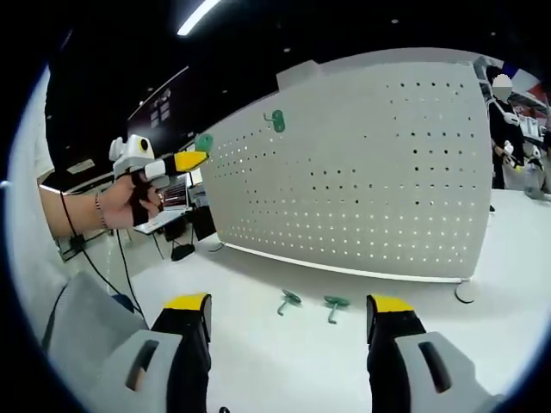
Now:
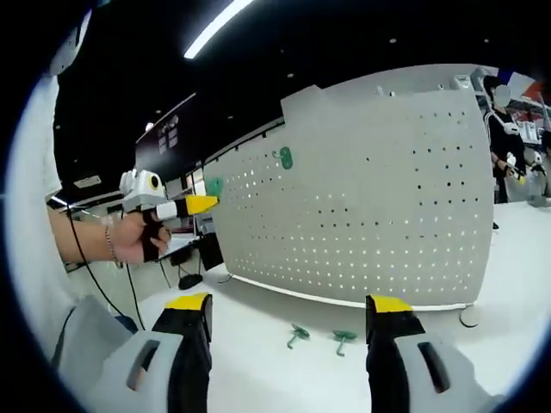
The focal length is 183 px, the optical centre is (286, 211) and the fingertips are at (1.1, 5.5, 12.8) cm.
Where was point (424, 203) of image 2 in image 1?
[420, 169]
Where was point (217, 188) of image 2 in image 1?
[207, 143]
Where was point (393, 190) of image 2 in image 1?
[388, 154]
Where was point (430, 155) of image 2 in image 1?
[426, 122]
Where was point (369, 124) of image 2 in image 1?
[365, 89]
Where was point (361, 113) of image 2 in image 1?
[356, 78]
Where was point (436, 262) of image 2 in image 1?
[432, 231]
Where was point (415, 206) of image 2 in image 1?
[411, 171]
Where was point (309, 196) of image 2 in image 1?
[301, 159]
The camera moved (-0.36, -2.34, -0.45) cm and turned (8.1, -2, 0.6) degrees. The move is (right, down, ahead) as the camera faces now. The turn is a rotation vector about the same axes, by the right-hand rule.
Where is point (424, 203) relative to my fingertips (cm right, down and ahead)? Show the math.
In image 1: (420, 169)
Lens distortion: too large to triangulate
Estimated depth ≈ 22.0 cm
Right of the camera ≈ 21.2 cm
Down from the camera ≈ -1.3 cm
Offset = (right, down, depth) − fingertips = (21.2, -1.3, 22.0) − (1.1, 5.5, 12.8) = (20.1, -6.8, 9.2) cm
Is that point where the fingertips would close? no
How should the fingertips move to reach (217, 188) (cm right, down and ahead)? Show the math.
In image 1: (207, 143)
Lens distortion: too large to triangulate
Estimated depth ≈ 26.6 cm
Right of the camera ≈ -10.5 cm
Down from the camera ≈ -3.6 cm
Offset = (right, down, depth) − fingertips = (-10.5, -3.6, 26.6) − (1.1, 5.5, 12.8) = (-11.6, -9.1, 13.8) cm
Is that point where the fingertips would close? no
